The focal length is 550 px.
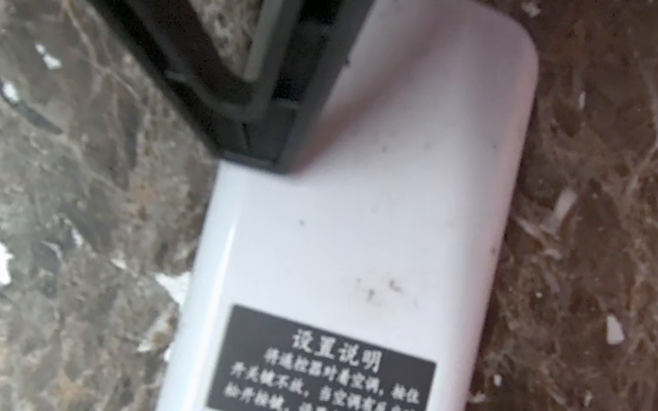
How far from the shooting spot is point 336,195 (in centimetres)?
10.0

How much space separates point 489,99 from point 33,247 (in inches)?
3.57

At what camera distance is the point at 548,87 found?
0.436 ft

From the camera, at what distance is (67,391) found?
10.3 cm

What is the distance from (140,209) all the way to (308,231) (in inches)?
1.46

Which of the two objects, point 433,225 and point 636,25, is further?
point 636,25

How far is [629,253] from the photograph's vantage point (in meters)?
0.126

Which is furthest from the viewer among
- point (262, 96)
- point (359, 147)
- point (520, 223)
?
point (520, 223)

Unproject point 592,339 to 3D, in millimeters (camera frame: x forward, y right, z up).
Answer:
(119, 60, -29)

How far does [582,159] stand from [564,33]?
0.028 meters

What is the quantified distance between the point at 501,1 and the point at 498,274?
2.32 inches

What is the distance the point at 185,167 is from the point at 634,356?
0.106 metres

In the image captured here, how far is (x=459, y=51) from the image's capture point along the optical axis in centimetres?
11.2

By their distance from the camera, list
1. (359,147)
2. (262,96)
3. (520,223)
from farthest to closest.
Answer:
1. (520,223)
2. (359,147)
3. (262,96)

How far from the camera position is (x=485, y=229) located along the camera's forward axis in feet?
0.341

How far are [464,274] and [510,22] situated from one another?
49 mm

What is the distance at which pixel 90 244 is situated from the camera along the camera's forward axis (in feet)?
0.362

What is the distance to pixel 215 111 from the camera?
0.295 feet

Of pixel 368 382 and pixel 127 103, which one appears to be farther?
pixel 127 103

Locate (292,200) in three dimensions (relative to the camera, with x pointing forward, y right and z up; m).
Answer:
(0.099, -0.006, 0.000)

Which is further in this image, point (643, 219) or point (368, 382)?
point (643, 219)

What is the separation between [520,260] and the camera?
4.79 inches

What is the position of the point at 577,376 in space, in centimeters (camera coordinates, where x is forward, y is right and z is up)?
(11.7, 5.6, -3.6)
